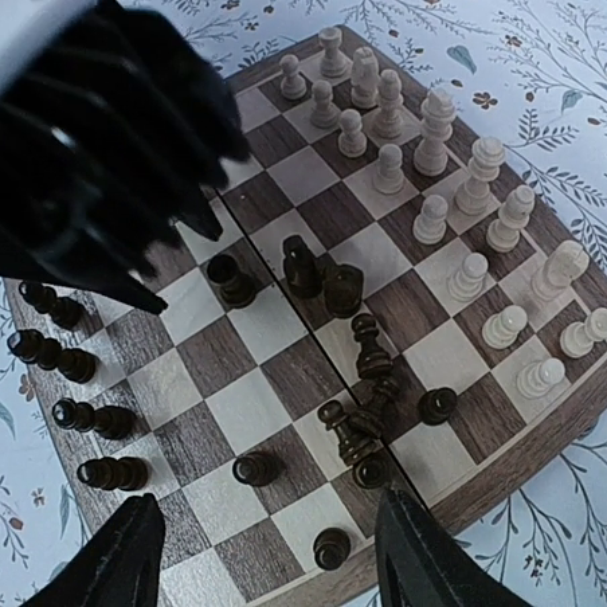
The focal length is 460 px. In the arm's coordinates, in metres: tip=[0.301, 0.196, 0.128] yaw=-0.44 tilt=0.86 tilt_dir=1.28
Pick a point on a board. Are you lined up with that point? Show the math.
Board: pixel (220, 382)
Spot straight below the gripper: (305, 491)
Error right in the image ≈ -0.037 m
Error up in the image ≈ 0.051 m
Image right, in the arm's axes = (cos(yaw), sin(yaw)) = (cos(-0.44), sin(-0.44)) = (0.905, -0.426)
Image up, in the arm's axes = (-sin(yaw), cos(yaw)) = (0.426, 0.905)
Move = error right × image right + error up × image up = -0.037 × (0.905, -0.426) + 0.051 × (0.426, 0.905) = (-0.012, 0.062) m
Goal = tip + move = (0.301, 0.196) + (-0.012, 0.062) = (0.289, 0.258) m
Distance to move = √((-0.012)² + 0.062²) = 0.063 m
Lined up (within 0.02 m)? 0.063 ≥ 0.02, so no
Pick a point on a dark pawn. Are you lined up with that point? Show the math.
Dark pawn: pixel (235, 285)
Spot straight below the gripper: (305, 491)
Error right in the image ≈ -0.026 m
Error up in the image ≈ 0.091 m
Image right, in the arm's axes = (cos(yaw), sin(yaw)) = (cos(-0.44), sin(-0.44)) = (0.905, -0.426)
Image up, in the arm's axes = (-sin(yaw), cos(yaw)) = (0.426, 0.905)
Move = error right × image right + error up × image up = -0.026 × (0.905, -0.426) + 0.091 × (0.426, 0.905) = (0.015, 0.093) m
Goal = tip + move = (0.301, 0.196) + (0.015, 0.093) = (0.316, 0.289) m
Distance to move = √(0.015² + 0.093²) = 0.094 m
Lined up (within 0.02 m)? 0.094 ≥ 0.02, so no
